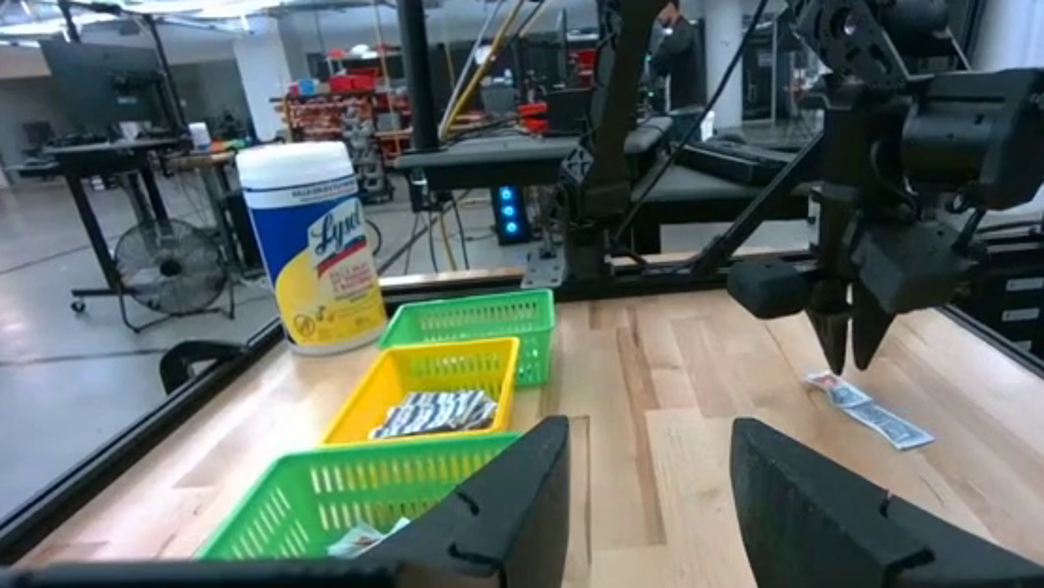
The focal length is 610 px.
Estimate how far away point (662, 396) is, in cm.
55.9
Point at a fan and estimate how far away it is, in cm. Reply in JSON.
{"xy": [170, 264], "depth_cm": 335.2}
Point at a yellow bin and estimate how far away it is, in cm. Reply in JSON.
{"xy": [455, 366], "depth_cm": 56.3}
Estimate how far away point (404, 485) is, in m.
0.395
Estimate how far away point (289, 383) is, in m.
0.642
